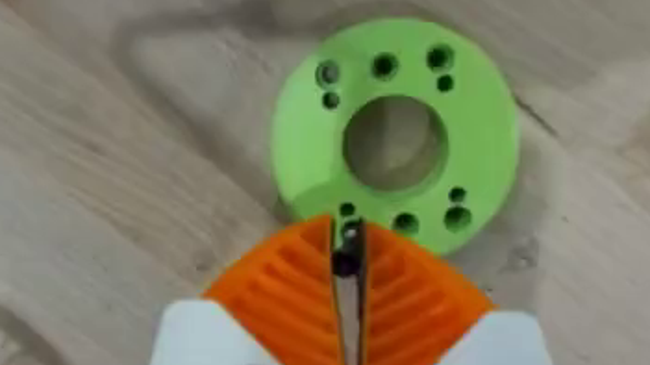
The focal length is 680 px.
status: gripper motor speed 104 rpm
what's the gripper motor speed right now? 104 rpm
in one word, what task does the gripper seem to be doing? assembly
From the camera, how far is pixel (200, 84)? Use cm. About 25.7 cm.
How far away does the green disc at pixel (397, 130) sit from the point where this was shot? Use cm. 25.8 cm.
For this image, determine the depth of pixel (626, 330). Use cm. The depth is 27.6 cm.
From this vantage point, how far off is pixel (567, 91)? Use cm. Roughly 25.6 cm.
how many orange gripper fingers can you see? two fingers
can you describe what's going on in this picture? a gripper with ribbed fingers and white mounts reaches in from the bottom, with a small dark piece between its fingertips. just past the tips, a round part with a big center hole and several smaller holes lies on a wooden surface.
